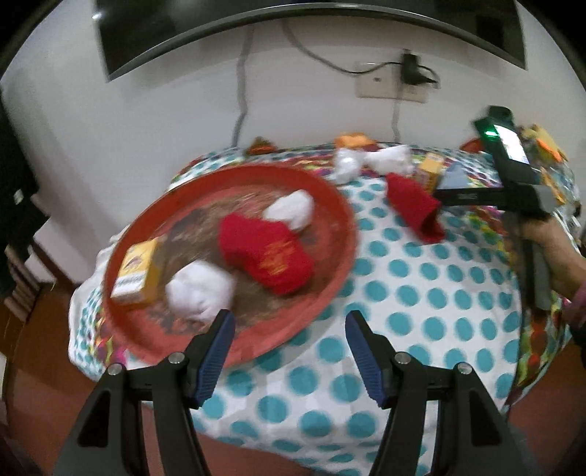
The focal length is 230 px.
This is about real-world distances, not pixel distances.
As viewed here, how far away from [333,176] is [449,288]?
0.838ft

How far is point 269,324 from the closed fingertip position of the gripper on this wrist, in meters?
0.07

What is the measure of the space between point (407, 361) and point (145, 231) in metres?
0.37

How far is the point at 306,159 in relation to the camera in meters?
0.42

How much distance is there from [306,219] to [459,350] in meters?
0.22

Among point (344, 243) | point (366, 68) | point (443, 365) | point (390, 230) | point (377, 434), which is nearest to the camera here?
point (377, 434)

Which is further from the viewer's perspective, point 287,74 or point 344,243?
point 287,74

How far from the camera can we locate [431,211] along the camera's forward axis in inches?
8.12

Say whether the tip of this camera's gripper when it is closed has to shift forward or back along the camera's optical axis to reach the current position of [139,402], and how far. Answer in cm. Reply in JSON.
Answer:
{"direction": "back", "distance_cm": 7.2}

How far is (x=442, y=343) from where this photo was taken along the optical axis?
0.15m

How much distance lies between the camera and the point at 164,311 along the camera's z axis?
0.708ft

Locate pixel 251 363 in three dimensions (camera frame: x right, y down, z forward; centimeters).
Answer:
(-3.2, 9.4, 17.2)

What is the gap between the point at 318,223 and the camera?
28.2 centimetres

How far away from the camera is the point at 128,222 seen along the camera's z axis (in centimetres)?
65.2

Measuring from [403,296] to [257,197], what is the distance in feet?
0.83

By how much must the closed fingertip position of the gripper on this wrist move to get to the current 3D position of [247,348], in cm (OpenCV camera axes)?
(-2.9, 3.1, 1.2)

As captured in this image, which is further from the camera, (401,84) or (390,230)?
(401,84)

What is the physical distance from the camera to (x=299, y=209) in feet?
0.85

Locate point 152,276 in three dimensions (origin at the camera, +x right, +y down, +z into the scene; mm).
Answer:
(-164, 28, 232)

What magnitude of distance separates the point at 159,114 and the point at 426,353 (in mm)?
656

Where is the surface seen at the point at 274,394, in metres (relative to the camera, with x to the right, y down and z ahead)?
(-0.011, 0.111, 0.152)

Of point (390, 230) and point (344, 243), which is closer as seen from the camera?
point (344, 243)

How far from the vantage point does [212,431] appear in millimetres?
132

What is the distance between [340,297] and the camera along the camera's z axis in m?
0.21

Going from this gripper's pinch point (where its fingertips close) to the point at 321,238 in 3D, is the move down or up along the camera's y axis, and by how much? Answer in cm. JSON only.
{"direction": "up", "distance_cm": 5.2}

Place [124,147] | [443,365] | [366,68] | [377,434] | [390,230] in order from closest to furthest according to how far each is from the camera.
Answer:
[377,434] → [443,365] → [390,230] → [366,68] → [124,147]

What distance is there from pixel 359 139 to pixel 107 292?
0.48m
